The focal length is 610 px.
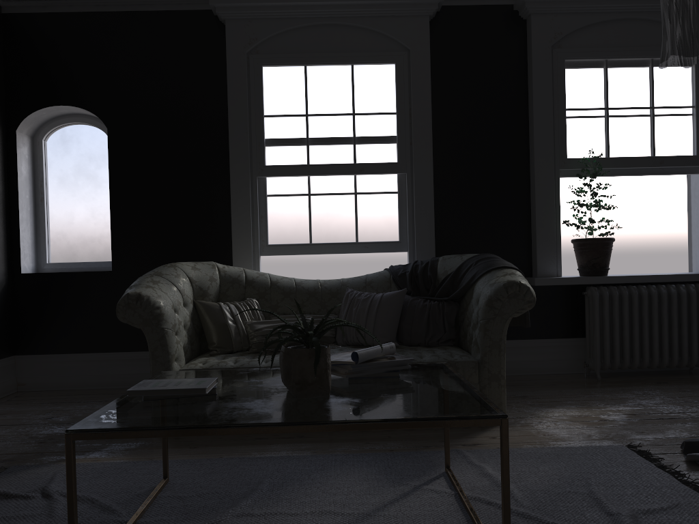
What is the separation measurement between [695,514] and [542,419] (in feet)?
5.21

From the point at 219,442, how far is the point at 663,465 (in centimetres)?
250

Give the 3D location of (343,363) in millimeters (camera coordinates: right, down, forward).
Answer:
(-25, 384, 2607)

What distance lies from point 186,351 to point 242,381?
5.69ft

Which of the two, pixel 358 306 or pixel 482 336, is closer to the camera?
pixel 482 336

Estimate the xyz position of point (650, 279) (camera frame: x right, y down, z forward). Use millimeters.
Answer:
(2695, 47, 5413)

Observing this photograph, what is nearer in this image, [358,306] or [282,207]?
[358,306]

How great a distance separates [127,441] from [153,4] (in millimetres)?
3956

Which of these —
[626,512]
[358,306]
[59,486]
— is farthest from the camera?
[358,306]

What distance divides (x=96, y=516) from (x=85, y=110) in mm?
4162

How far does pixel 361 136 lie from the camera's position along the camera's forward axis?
554 cm

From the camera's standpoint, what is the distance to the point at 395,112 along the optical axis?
554 centimetres

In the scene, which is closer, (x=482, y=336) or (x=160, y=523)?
(x=160, y=523)

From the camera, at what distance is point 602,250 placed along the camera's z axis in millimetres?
5374

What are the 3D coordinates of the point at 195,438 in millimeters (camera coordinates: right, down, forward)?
(-979, 1045, 3847)

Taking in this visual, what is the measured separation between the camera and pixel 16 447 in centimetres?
374

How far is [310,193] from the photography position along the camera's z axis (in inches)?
220

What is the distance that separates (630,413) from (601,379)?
48.1 inches

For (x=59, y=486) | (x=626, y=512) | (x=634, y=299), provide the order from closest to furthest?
(x=626, y=512) < (x=59, y=486) < (x=634, y=299)

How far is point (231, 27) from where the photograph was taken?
17.9 feet

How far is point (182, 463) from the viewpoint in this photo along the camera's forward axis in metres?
3.33

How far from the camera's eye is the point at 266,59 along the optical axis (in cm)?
548

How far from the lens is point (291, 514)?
260cm
